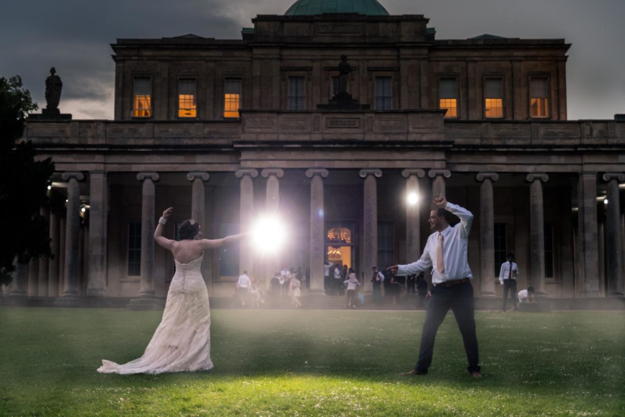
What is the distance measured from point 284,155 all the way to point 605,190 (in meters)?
19.0

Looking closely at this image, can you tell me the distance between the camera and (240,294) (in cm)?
4022

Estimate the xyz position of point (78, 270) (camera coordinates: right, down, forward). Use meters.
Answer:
(-12.77, 3.40, 45.84)

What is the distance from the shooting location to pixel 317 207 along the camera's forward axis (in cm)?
4428

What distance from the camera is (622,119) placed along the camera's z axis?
4622 centimetres

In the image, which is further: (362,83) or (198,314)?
(362,83)

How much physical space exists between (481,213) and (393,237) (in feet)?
21.7

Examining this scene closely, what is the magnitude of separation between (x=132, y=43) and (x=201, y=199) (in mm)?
14341

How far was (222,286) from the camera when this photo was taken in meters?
51.4

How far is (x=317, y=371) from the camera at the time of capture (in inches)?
554

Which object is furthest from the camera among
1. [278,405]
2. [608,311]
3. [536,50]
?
[536,50]

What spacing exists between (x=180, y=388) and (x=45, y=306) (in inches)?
1317

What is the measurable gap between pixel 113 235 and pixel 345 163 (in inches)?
649

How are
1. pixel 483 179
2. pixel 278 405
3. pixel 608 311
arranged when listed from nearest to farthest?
pixel 278 405 < pixel 608 311 < pixel 483 179

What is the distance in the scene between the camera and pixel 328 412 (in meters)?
10.3

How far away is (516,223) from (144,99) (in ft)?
82.0

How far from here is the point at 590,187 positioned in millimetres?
45688

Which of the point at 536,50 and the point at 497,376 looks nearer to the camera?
the point at 497,376

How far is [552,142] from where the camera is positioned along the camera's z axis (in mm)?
46031

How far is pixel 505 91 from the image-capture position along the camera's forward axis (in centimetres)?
5441

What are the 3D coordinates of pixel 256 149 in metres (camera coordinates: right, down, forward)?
(-2.98, -3.13, 44.88)

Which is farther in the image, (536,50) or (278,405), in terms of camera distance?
(536,50)

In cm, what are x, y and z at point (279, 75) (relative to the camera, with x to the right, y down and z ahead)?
(-209, -853, 5384)
